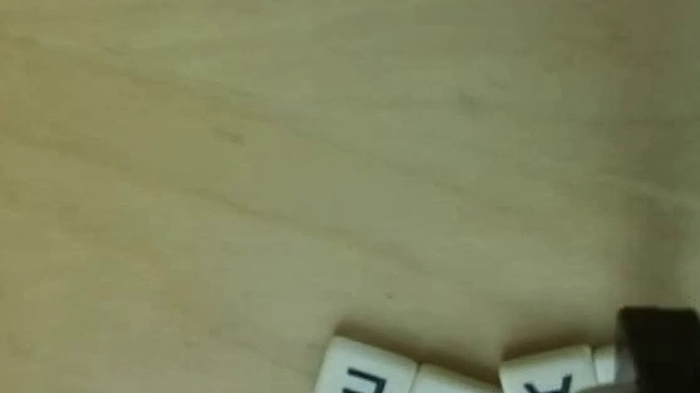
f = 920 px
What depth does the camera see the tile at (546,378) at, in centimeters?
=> 17.6 centimeters
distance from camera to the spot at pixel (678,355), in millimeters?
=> 140 millimeters
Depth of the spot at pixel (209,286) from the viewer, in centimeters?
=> 18.7 centimeters
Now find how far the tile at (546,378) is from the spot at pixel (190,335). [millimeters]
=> 72 millimeters
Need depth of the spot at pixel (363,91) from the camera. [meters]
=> 0.167 meters
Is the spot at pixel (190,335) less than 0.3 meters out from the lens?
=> Yes
